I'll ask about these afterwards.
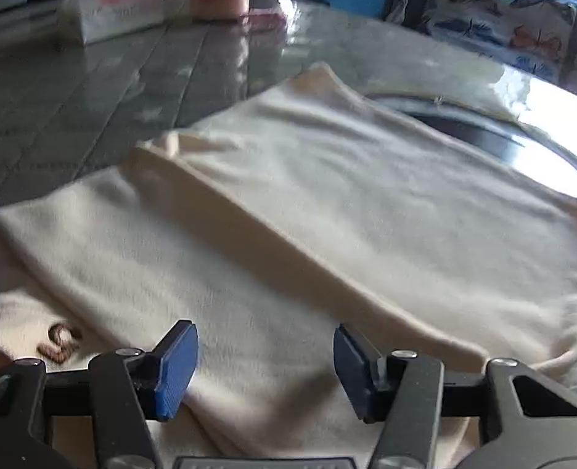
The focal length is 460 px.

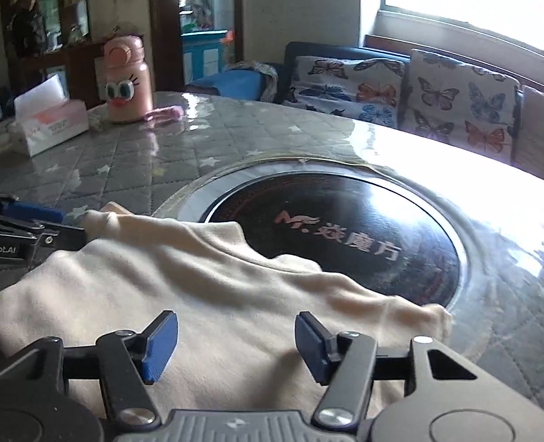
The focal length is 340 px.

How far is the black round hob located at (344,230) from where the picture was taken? 29.5 cm
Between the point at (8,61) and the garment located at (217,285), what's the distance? 506.6 cm
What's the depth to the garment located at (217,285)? 19.6 cm
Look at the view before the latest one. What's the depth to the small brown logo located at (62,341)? 15.7 cm
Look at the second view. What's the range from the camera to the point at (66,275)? 18.6 cm
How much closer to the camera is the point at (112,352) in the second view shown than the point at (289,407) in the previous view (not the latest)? 8.4 cm
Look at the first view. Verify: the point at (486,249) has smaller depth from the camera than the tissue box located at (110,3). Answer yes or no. yes
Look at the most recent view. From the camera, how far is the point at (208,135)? 47.4 cm
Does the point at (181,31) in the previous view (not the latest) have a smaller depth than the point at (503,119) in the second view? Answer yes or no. yes
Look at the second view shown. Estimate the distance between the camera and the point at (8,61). 314.1 cm
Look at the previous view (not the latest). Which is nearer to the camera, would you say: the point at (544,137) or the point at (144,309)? the point at (144,309)
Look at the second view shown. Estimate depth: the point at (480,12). 178.5 cm
